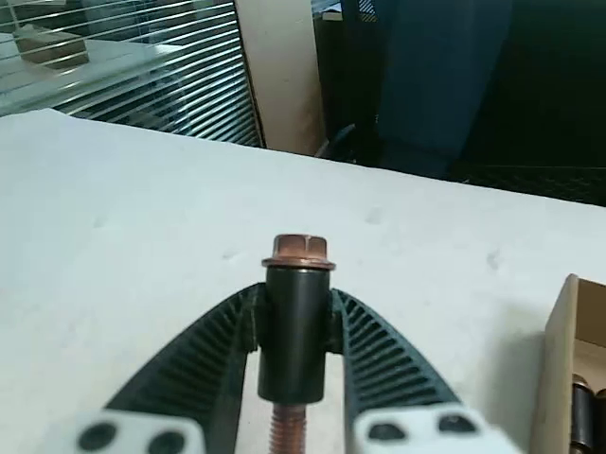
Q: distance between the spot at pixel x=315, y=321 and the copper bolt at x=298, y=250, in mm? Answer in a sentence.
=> Going straight from the spot at pixel x=315, y=321 to the copper bolt at x=298, y=250 covers 22 mm.
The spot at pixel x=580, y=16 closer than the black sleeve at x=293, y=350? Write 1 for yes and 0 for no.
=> 0
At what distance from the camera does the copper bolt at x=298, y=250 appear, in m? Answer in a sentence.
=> The camera sees the copper bolt at x=298, y=250 at a depth of 0.130 m.
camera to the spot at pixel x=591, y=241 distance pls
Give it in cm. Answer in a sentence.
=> In camera coordinates, the spot at pixel x=591, y=241 has a depth of 38.2 cm.
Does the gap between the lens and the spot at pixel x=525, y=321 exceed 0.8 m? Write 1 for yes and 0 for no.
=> 0
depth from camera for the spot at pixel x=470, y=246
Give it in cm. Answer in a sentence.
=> The camera sees the spot at pixel x=470, y=246 at a depth of 38.0 cm.
